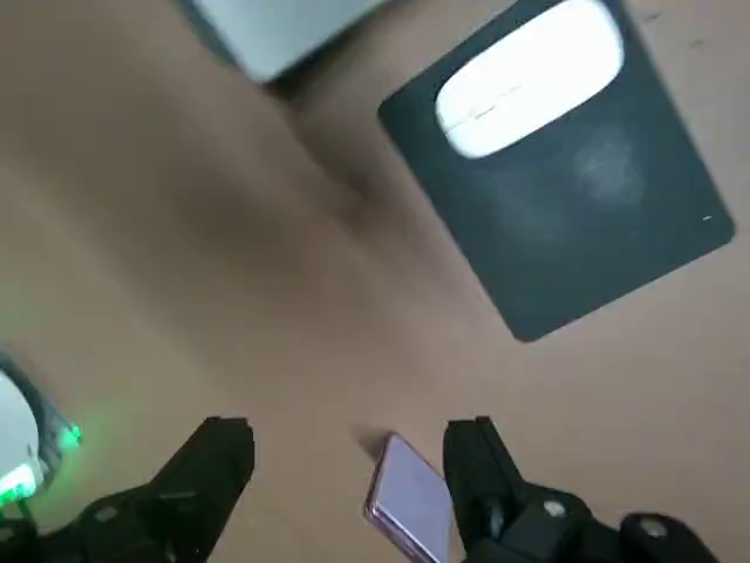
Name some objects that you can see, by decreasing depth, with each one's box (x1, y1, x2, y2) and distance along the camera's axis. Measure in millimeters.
white device with green light: [0, 355, 81, 508], 443 mm
purple smartphone: [364, 434, 452, 563], 344 mm
black mouse pad: [380, 0, 734, 341], 308 mm
white computer mouse: [436, 0, 625, 158], 270 mm
silver laptop: [192, 0, 387, 83], 231 mm

